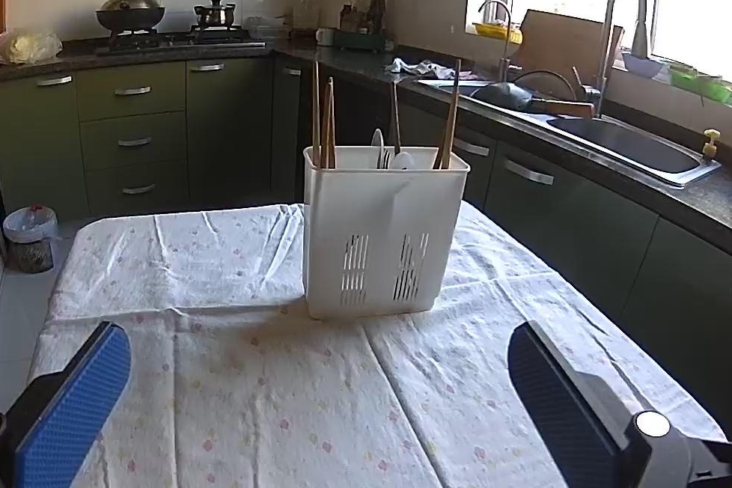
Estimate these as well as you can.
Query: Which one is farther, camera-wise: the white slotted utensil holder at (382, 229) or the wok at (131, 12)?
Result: the wok
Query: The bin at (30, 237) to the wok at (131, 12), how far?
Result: 1.0 m
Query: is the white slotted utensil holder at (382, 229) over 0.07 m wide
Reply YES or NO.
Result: YES
